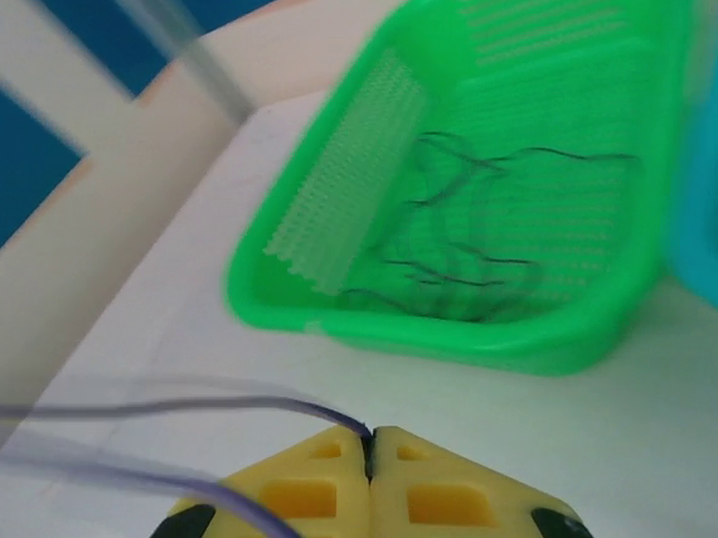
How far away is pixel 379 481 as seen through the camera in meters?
0.070

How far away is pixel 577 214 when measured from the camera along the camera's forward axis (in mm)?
324

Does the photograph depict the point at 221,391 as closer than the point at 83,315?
Yes

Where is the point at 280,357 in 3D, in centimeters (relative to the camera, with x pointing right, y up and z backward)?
(-6.4, -7.2, -40.5)

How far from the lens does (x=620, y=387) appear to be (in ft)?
0.815

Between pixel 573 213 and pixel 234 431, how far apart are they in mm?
293

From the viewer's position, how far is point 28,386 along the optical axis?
0.635m

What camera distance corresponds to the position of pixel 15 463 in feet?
1.742

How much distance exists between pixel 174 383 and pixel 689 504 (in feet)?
1.334

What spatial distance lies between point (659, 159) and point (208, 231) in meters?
0.527

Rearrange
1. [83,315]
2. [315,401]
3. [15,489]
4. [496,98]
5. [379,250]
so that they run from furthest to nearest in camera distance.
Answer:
1. [83,315]
2. [15,489]
3. [496,98]
4. [379,250]
5. [315,401]

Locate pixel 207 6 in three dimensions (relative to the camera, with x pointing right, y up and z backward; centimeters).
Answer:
(-21.3, 36.8, -69.7)

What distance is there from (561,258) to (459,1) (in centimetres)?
27.8

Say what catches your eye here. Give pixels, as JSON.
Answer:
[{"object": "thin purple-blue cable", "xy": [217, 407]}]

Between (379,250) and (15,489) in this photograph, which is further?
(15,489)

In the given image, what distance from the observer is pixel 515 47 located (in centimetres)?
45.2

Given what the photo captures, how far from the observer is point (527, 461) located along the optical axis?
0.824 ft

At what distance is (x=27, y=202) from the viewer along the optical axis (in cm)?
62.6
